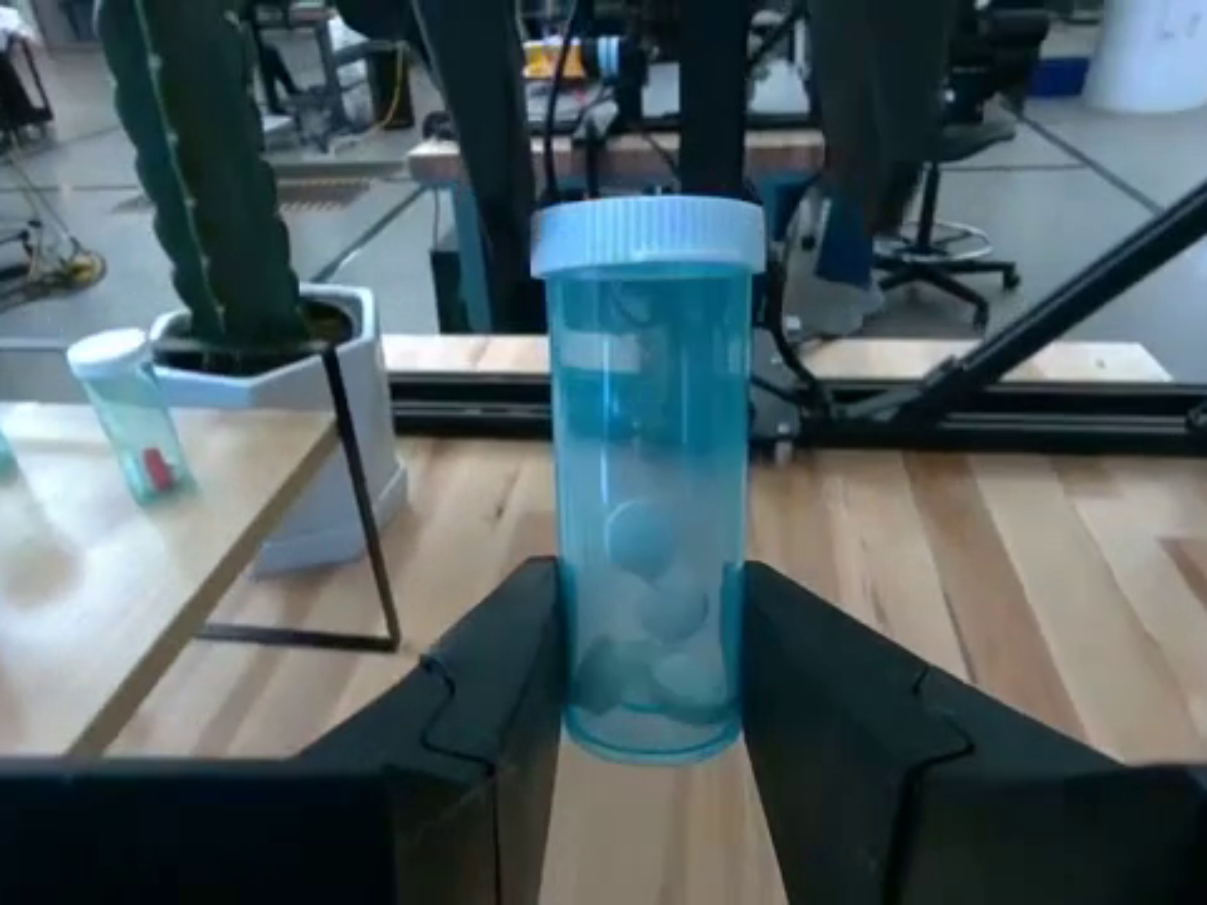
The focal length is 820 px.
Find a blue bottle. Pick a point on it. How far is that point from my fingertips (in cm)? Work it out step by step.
Where the fingertips would meet: at (661, 601), depth ≈ 11.0 cm
Blue bottle: at (650, 262), depth ≈ 8.7 cm
Forward = object depth - fingertip depth = 8.7 - 11.0 = -2.3 cm
Right of the fingertips ≈ -0.3 cm
Down from the fingertips ≈ -4.0 cm
Distance = √(forward² + right² + down²) = √((-2.3)² + (-0.3)² + (-4.0)²) = 4.6 cm
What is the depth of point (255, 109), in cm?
39.2
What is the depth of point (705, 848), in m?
0.332
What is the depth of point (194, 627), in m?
0.264
